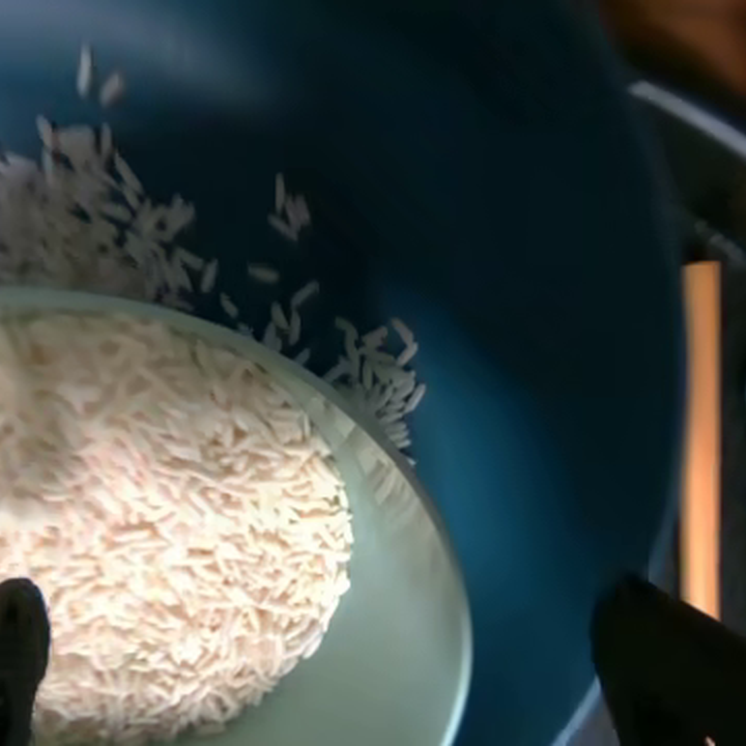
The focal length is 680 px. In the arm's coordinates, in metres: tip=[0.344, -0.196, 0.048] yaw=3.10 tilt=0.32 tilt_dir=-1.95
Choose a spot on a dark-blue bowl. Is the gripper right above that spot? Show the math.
Dark-blue bowl: pixel (483, 249)
Going straight down, the gripper lands at: (292, 500)
Error right in the picture ≈ 0.031 m
Error up in the picture ≈ 0.051 m
Picture right, in the arm's axes = (cos(yaw), sin(yaw)) = (cos(3.10), sin(3.10)) = (-0.999, 0.042)
Picture up, in the arm's axes = (-sin(yaw), cos(yaw)) = (-0.042, -0.999)
Move = error right × picture right + error up × picture up = 0.031 × (-0.999, 0.042) + 0.051 × (-0.042, -0.999) = (-0.033, -0.050) m
Target = tip + move = (0.344, -0.196) + (-0.033, -0.050) = (0.311, -0.246) m
Length of the move = √((-0.033)² + (-0.050)²) = 0.060 m
Lined up (within 0.02 m)? 0.060 ≥ 0.02, so no
